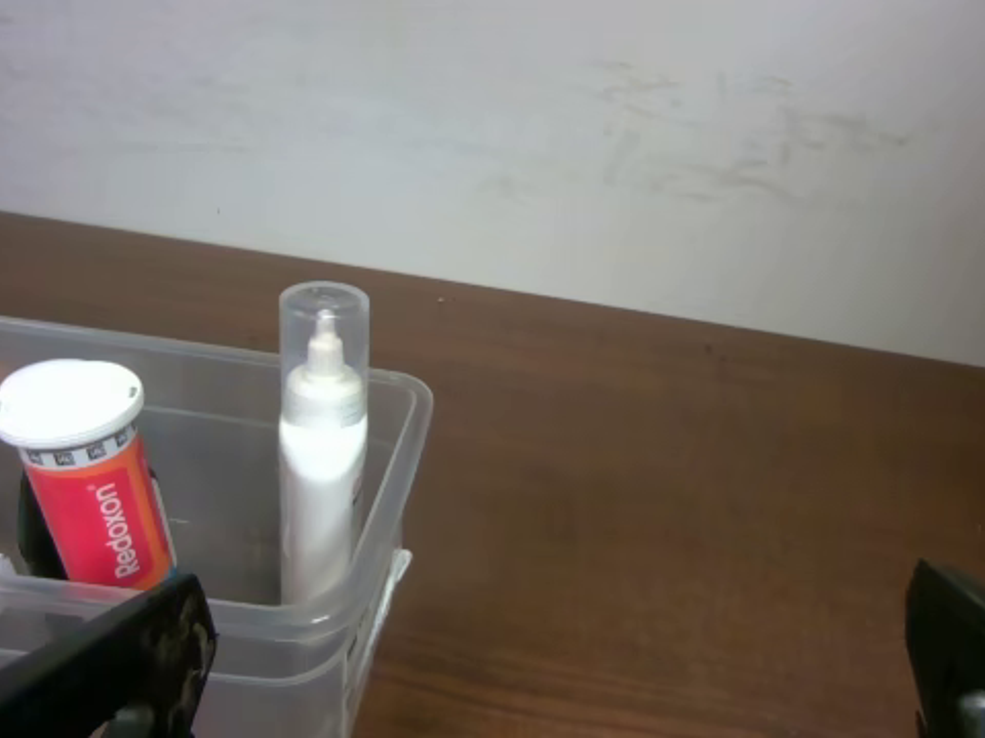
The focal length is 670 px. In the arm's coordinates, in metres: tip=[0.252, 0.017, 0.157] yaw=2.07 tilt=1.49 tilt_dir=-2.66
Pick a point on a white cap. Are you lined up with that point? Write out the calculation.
White cap: pixel (70, 400)
Spot straight below the gripper: below the image
Offset right in the image ~ -0.123 m
Offset up in the image ~ 0.086 m
Image right, in the arm's axes = (cos(yaw), sin(yaw)) = (cos(2.07), sin(2.07)) = (-0.479, 0.878)
Image up, in the arm's axes = (-sin(yaw), cos(yaw)) = (-0.878, -0.479)
Move = offset right * image right + offset up * image up = -0.123 * (-0.479, 0.878) + 0.086 * (-0.878, -0.479) = (-0.017, -0.149) m
Goal = tip + move = (0.252, 0.017) + (-0.017, -0.149) = (0.235, -0.132) m
Distance to move = sqrt((-0.017)**2 + (-0.149)**2) = 0.150 m
Lined up (within 0.02 m)? 0.150 >= 0.02, so no
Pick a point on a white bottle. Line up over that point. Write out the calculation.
White bottle: pixel (325, 423)
Spot straight below the gripper: below the image
Offset right in the image ~ -0.065 m
Offset up in the image ~ 0.129 m
Image right, in the arm's axes = (cos(yaw), sin(yaw)) = (cos(2.07), sin(2.07)) = (-0.479, 0.878)
Image up, in the arm's axes = (-sin(yaw), cos(yaw)) = (-0.878, -0.479)
Move = offset right * image right + offset up * image up = -0.065 * (-0.479, 0.878) + 0.129 * (-0.878, -0.479) = (-0.082, -0.119) m
Goal = tip + move = (0.252, 0.017) + (-0.082, -0.119) = (0.170, -0.102) m
Distance to move = sqrt((-0.082)**2 + (-0.119)**2) = 0.145 m
Lined up before the move (within 0.02 m)? 0.145 >= 0.02, so no
